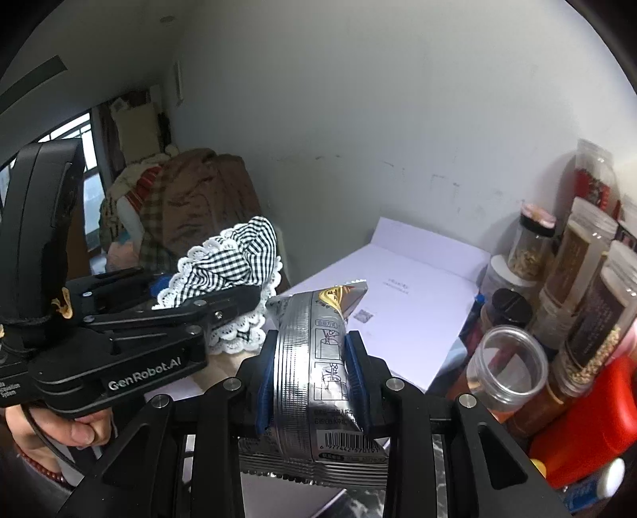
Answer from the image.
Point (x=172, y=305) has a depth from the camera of 13 centimetres.
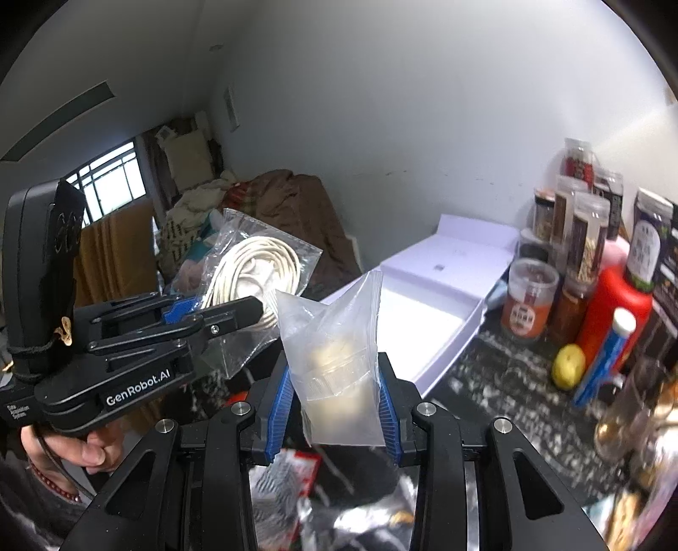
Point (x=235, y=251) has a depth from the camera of 17 centimetres.
